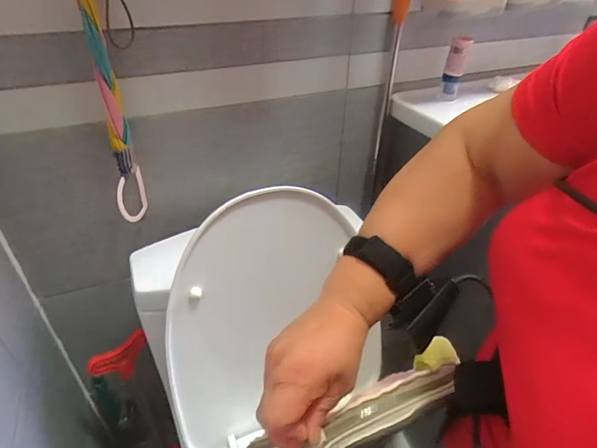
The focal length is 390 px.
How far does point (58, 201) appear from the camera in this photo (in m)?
0.608

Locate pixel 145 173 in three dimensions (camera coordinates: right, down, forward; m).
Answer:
(-0.250, -0.083, 0.640)

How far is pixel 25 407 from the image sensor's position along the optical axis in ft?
1.841

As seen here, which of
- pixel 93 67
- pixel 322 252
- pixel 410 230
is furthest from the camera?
pixel 322 252

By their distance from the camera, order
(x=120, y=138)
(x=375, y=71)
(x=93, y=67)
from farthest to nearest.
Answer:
(x=375, y=71)
(x=120, y=138)
(x=93, y=67)

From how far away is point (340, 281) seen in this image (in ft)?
1.117

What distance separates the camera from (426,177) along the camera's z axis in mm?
334

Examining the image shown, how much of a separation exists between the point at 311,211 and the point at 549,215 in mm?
378

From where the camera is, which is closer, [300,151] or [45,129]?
[45,129]

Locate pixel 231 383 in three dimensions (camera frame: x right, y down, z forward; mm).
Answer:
(-115, 275, 674)

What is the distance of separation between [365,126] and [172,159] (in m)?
0.370

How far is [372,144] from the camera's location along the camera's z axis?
0.794 metres

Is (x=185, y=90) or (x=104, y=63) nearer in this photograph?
(x=104, y=63)

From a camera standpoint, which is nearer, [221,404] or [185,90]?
[185,90]

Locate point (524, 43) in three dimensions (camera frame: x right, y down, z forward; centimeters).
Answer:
(47.6, -37.9, 82.3)

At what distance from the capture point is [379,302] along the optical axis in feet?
1.066

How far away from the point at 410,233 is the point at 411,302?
63 mm

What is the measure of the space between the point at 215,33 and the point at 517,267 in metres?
0.501

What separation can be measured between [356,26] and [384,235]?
0.456m

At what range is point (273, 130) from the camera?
69.8 centimetres

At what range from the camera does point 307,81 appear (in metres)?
0.664

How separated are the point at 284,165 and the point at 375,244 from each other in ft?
1.469

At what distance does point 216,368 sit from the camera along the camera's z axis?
25.86 inches
